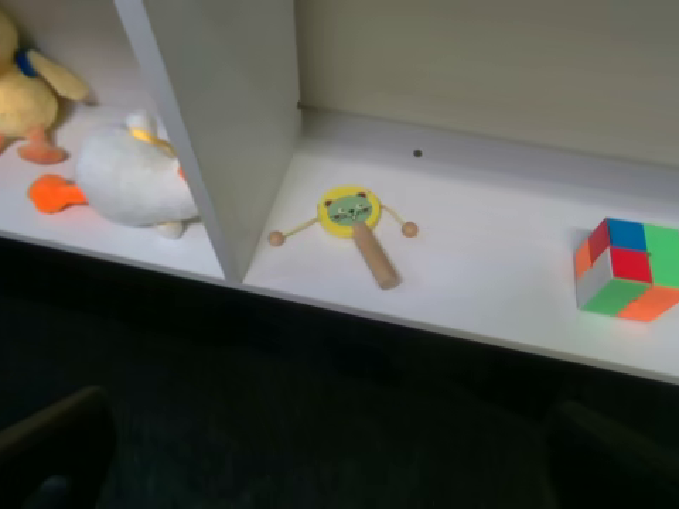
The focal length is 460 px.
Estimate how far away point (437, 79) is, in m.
0.397
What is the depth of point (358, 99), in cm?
43.3
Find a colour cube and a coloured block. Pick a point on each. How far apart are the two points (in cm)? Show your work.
Colour cube: at (631, 269), depth ≈ 30.2 cm
Coloured block: at (625, 231), depth ≈ 31.9 cm
Difference in the image plane ≈ 2.7 cm
Depth difference = 31.9 - 30.2 = 1.7 cm
Total distance = √(difference in the image plane² + depth difference²) = √(2.7² + 1.7²) = 3.2 cm
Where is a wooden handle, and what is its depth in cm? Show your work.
Position in the image: (386, 276)
Edge pixels: (354, 223), (393, 287)
Apparent size = √((393 - 354)² + (287 - 223)²) = 75 px
Real size ≈ 6.0 cm
Distance from the camera = focal length × real size / apparent size = 460 × 6.0 / 75 = 36.8 cm
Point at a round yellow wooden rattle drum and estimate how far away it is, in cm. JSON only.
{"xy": [348, 207], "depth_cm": 37.8}
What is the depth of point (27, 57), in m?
0.391
